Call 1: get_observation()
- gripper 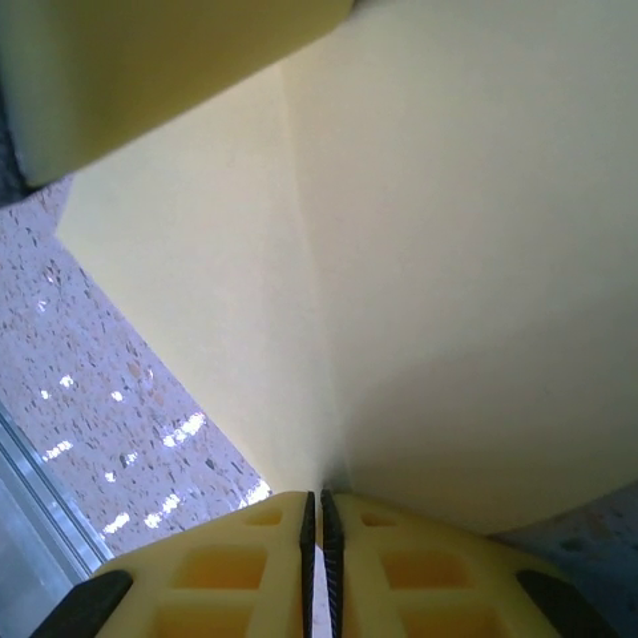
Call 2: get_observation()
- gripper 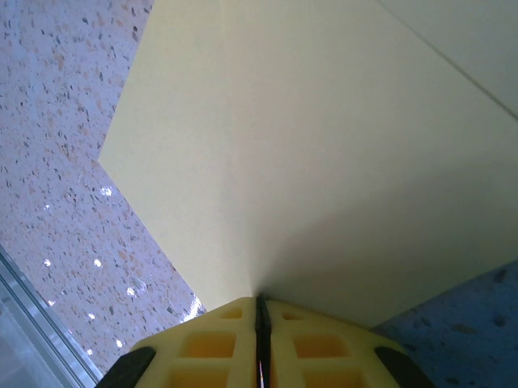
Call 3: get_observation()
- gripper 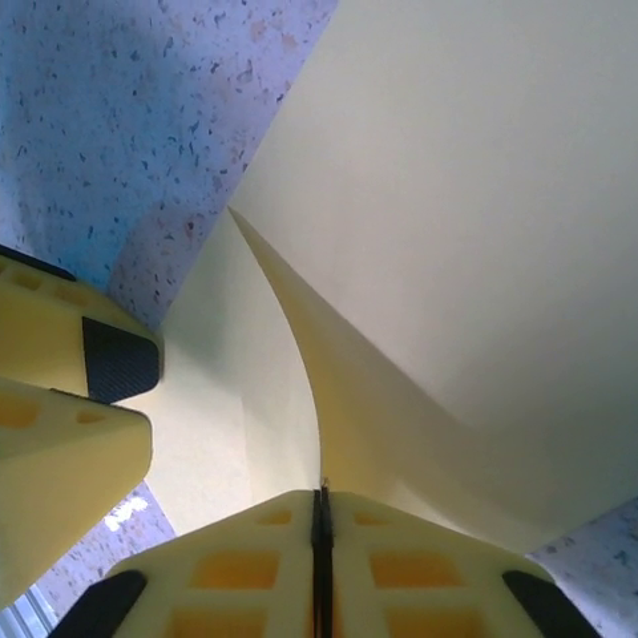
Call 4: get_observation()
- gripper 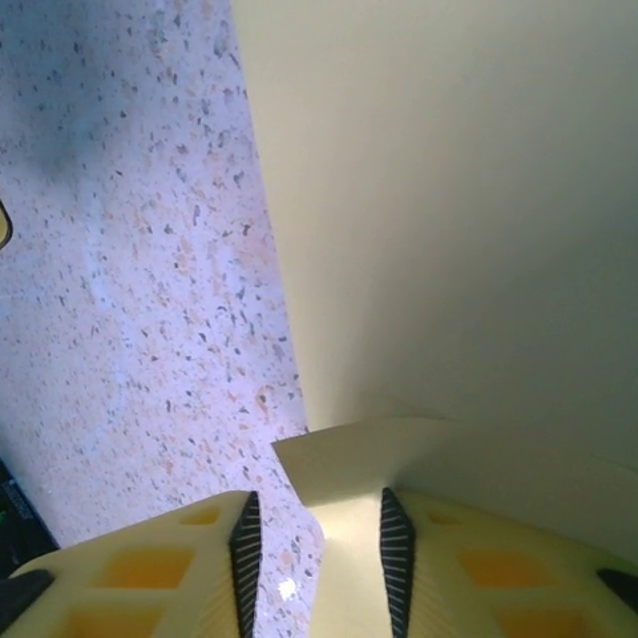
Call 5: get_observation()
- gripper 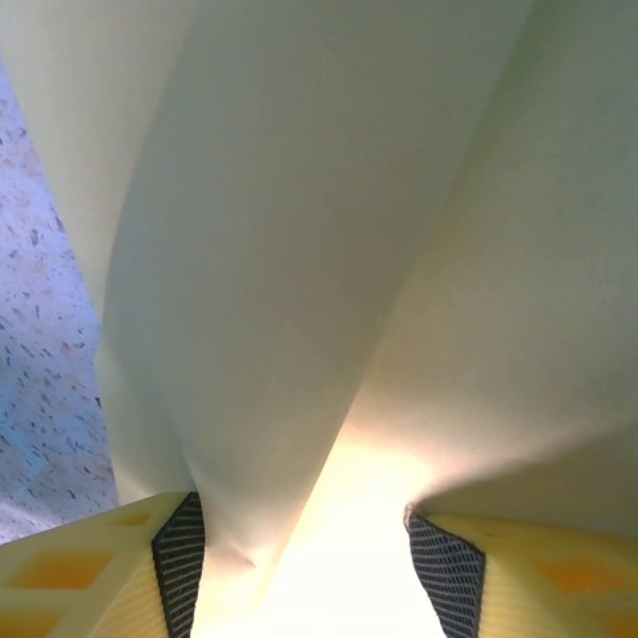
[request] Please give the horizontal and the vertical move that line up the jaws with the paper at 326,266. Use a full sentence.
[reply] The lateral and vertical move bringing the gripper in line with the paper at 326,266 is 0.000 m right and 0.048 m up.
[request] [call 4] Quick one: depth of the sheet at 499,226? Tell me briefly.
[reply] The depth of the sheet at 499,226 is 0.065 m.
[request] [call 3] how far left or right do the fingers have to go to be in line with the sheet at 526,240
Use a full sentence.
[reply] Seen from the wrist camera, the sheet at 526,240 is offset from the fingertips by 0.032 m right.
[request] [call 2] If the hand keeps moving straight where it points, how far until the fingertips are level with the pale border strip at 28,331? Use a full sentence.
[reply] Counting only the direction the gripper points, the pale border strip at 28,331 is ahead of the jaw tips by 0.103 m.
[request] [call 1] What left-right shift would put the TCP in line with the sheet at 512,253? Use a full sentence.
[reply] To be in line with the sheet at 512,253, the fingertips should slide 0.020 m right.
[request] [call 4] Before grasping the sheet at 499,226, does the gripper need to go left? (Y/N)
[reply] N
